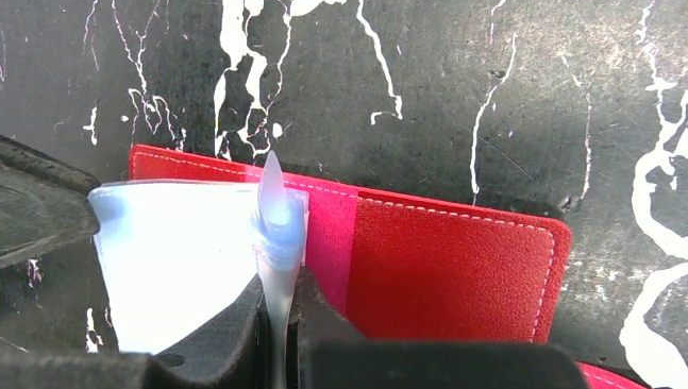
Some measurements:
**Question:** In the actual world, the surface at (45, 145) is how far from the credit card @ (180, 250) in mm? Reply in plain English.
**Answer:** My estimate is 105 millimeters.

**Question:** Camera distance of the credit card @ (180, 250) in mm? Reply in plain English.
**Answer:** The credit card @ (180, 250) sits about 156 millimeters away.

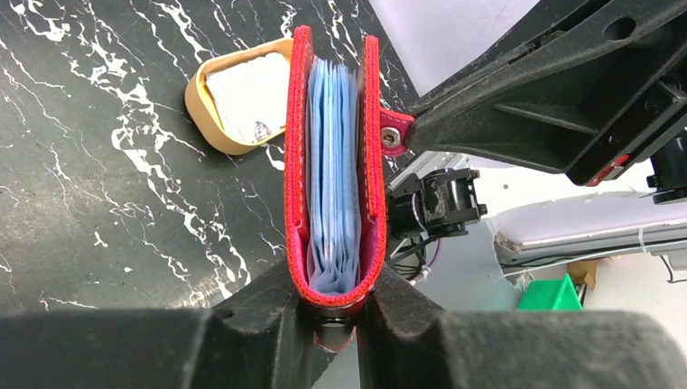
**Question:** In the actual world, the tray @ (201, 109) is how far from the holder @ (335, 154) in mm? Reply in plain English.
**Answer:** My estimate is 343 millimeters.

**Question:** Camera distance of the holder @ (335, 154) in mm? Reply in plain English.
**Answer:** The holder @ (335, 154) sits about 91 millimeters away.

